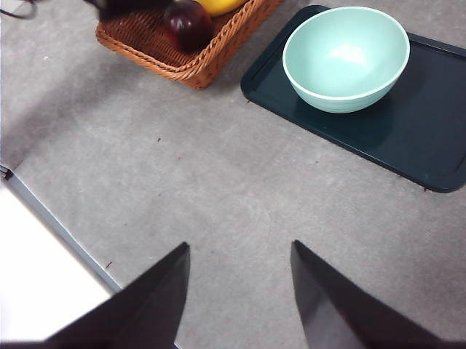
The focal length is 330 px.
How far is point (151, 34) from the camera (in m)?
0.49
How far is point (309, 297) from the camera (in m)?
0.10
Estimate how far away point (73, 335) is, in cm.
6.8
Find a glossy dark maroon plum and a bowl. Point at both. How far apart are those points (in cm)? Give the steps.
Glossy dark maroon plum: pixel (186, 21), depth ≈ 40.9 cm
Bowl: pixel (345, 57), depth ≈ 38.1 cm
Offset across the image ≈ 19.6 cm
Depth offset = 40.9 - 38.1 = 2.8 cm
Straight-line distance = sqrt(offset across the image^2 + depth offset^2) = sqrt(19.6^2 + 2.8^2) = 19.8 cm
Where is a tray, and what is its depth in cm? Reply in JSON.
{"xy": [411, 132], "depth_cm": 33.3}
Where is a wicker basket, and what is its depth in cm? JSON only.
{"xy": [135, 35], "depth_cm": 47.4}
